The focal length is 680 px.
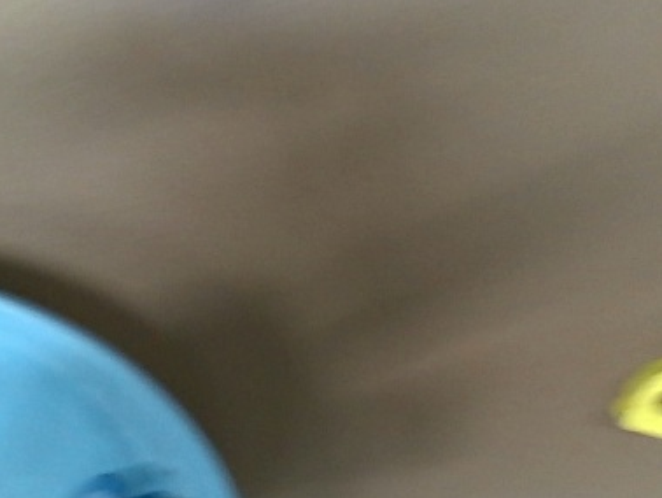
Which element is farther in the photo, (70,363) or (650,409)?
(650,409)

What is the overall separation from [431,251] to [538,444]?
8.1 centimetres

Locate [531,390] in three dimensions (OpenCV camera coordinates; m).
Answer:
(0.063, 0.045, 0.218)

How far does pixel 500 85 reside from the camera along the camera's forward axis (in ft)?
0.601

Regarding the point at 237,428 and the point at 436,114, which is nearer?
the point at 436,114

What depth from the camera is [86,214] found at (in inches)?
6.99

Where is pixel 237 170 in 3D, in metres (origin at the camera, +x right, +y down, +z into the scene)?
(-0.025, -0.020, 0.180)

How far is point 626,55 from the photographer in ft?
0.609

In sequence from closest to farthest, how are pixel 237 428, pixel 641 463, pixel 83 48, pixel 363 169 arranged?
1. pixel 83 48
2. pixel 363 169
3. pixel 237 428
4. pixel 641 463

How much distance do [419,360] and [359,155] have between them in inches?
2.61

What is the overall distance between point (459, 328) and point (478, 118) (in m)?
0.061

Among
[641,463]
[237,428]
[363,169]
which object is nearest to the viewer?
[363,169]

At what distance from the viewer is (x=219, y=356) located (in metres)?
0.198

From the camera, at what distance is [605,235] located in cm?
20.3

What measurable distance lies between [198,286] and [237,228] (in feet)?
0.066

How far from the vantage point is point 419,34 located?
0.577ft

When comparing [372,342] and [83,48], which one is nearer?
[83,48]

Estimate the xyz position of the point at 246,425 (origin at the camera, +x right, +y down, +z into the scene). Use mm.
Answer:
(-27, 55, 207)

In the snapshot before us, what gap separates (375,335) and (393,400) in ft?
0.079

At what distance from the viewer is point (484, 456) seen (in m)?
0.225

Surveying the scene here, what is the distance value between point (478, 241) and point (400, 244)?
23 mm

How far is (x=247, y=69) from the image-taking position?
17.2cm

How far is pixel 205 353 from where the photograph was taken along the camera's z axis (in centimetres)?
19.6
